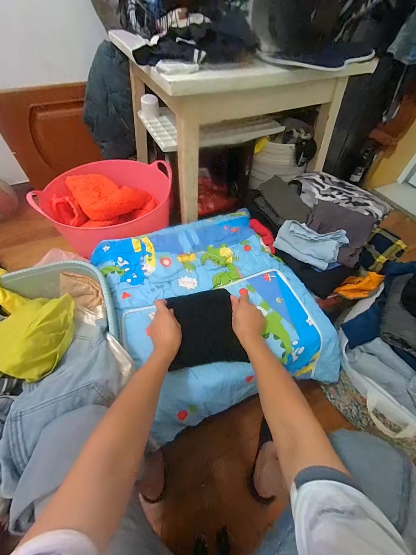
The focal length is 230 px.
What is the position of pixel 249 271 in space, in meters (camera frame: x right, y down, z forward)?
(0.119, -0.017, 0.672)

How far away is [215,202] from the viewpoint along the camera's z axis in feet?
3.548

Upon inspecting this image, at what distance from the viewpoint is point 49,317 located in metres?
0.543

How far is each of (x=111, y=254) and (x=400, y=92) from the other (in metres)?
1.446

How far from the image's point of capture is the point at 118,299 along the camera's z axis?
599 mm

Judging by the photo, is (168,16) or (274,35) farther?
(274,35)

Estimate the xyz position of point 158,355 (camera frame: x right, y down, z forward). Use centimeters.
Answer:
(-9.1, 14.5, 43.1)

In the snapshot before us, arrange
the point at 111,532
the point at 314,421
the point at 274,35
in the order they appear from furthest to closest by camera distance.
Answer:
the point at 274,35, the point at 314,421, the point at 111,532

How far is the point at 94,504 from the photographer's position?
0.788ft

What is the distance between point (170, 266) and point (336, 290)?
0.521 metres

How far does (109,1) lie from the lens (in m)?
0.866

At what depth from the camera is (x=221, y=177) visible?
3.493ft

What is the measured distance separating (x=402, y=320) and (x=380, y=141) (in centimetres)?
120.1

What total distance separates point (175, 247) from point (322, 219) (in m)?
0.469

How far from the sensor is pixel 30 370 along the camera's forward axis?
0.473 meters

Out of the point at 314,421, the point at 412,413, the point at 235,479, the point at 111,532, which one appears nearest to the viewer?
the point at 111,532

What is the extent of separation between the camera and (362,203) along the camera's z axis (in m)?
0.747

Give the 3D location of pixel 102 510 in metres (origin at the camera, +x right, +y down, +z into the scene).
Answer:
(-0.109, 0.240, 0.241)

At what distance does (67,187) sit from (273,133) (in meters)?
0.786

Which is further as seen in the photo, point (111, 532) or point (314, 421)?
point (314, 421)

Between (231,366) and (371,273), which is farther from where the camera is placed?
(371,273)

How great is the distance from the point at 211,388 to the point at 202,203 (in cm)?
81.3

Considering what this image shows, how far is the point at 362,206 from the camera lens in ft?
2.436
